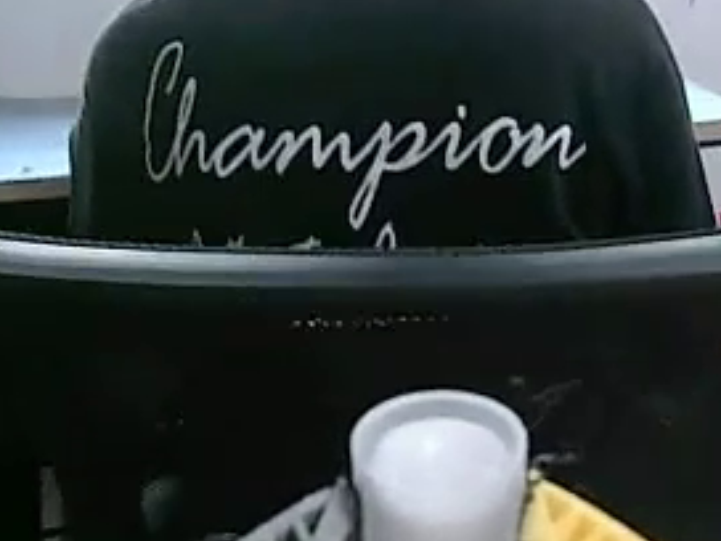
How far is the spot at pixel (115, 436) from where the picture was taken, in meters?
Roughly 0.618 m
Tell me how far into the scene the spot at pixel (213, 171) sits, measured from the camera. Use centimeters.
Roughly 71.6 cm
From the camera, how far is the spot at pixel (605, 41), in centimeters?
Roughly 71.1 cm
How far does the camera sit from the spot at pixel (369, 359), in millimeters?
Roughly 585 mm
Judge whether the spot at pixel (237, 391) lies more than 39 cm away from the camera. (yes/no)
Yes
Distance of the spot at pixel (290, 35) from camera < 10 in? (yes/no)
No
